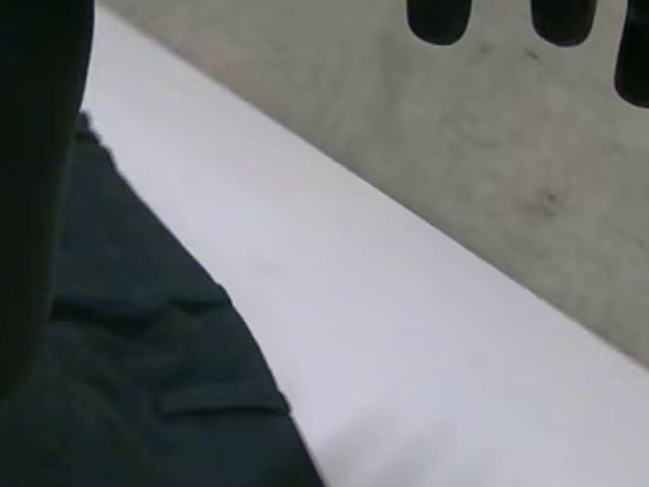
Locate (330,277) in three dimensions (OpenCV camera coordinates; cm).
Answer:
(0.5, 2.2, 50.8)

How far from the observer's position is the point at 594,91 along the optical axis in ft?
1.998

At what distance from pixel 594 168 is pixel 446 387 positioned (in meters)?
0.259

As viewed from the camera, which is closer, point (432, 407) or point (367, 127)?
point (432, 407)

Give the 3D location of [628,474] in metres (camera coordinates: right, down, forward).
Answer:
(0.195, 0.148, 0.472)

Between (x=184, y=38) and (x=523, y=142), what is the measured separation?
1.095 feet

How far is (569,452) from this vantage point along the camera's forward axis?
467mm

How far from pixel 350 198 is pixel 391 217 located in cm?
3.8

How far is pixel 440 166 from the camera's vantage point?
676mm

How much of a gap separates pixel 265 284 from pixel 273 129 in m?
0.281

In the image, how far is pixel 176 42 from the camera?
2.509ft

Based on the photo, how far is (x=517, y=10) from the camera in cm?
62.2

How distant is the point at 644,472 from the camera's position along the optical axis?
0.480 m

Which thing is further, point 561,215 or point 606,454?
point 561,215

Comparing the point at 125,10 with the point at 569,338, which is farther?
the point at 125,10

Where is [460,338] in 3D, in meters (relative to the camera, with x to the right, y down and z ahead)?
(0.092, 0.064, 0.515)

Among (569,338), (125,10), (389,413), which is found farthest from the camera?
(125,10)

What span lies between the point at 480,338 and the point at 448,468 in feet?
0.435

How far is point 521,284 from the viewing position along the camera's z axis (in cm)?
66.2

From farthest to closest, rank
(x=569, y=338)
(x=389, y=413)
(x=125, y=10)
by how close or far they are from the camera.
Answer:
(x=125, y=10)
(x=569, y=338)
(x=389, y=413)

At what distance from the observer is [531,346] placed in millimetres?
555

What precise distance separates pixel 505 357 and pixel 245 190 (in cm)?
21.8

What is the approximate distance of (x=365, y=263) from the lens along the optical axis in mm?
550
